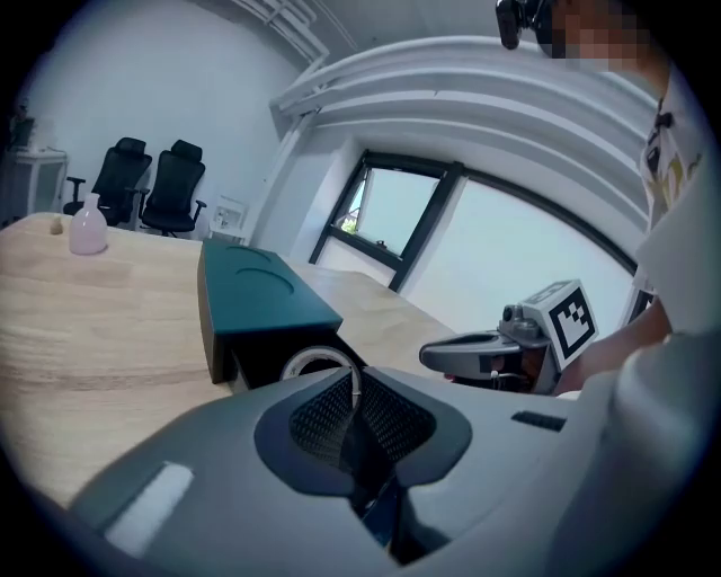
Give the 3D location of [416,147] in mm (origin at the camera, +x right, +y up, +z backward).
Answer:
(445, 1109, -1097)

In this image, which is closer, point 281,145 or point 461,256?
point 461,256

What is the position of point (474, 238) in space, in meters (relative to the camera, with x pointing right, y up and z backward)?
(0.814, 0.340, -1.055)

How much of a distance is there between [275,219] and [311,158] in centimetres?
78.9

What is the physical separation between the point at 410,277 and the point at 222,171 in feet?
7.691

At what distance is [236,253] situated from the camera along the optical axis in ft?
0.822

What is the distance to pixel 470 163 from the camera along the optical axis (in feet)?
3.143

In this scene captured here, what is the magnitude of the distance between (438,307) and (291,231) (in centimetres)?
149.1

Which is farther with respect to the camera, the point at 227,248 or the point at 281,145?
the point at 281,145

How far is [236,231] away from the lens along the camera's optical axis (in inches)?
66.15

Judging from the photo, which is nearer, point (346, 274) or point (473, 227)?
point (346, 274)

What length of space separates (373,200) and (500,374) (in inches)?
72.46

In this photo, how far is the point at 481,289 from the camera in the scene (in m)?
1.030

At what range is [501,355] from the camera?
0.430 ft

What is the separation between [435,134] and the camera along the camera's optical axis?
0.865 m

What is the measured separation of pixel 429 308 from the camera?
1.216 meters

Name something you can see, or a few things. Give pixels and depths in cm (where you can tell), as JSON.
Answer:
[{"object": "small thin pale ring", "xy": [318, 360]}, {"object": "box", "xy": [254, 296], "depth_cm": 17.1}, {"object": "bottle", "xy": [89, 229]}]

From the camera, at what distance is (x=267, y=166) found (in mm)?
1775
